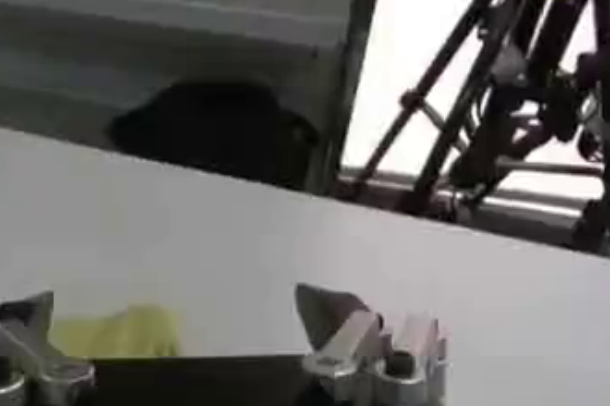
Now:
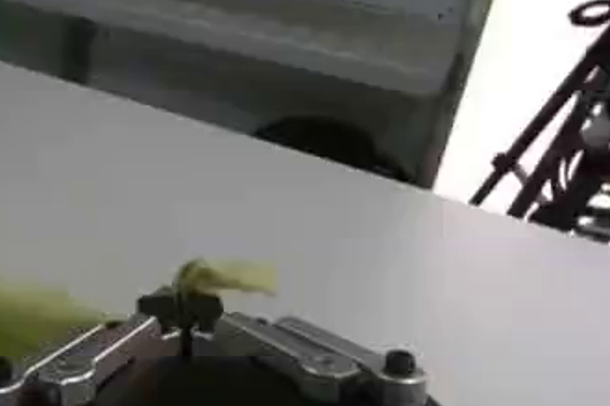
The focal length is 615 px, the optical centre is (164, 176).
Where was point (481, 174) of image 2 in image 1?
[390, 116]
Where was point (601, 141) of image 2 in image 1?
[510, 73]
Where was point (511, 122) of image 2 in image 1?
[414, 58]
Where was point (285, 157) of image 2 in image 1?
[174, 182]
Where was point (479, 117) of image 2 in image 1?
[382, 56]
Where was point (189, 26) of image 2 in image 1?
out of view
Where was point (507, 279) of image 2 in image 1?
[487, 340]
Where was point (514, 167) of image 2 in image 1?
[422, 104]
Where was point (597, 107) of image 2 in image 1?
[506, 38]
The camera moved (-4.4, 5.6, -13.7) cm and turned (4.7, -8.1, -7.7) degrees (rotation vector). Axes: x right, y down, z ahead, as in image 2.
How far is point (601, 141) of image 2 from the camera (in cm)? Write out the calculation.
In image 1: (510, 73)
Lens distortion: too large to triangulate
Estimated depth ≈ 91.7 cm
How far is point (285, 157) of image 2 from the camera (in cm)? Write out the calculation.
In image 1: (174, 182)
Lens distortion: small
Corrected for the turn = (174, 182) rotated by (-4.7, 8.1, 7.7) degrees = (257, 240)
Shift in y = 240 - 157 = 83 px
Pixels from centre = 240 - 176 = 64 px
Depth = (focal length * move down - pixels from centre * move ahead) / shift = (615 * 5.6 - 64 * (-13.7)) / 83 = (3444 - (-876.8)) / 83 = 4320.8 / 83 = 52.1 cm
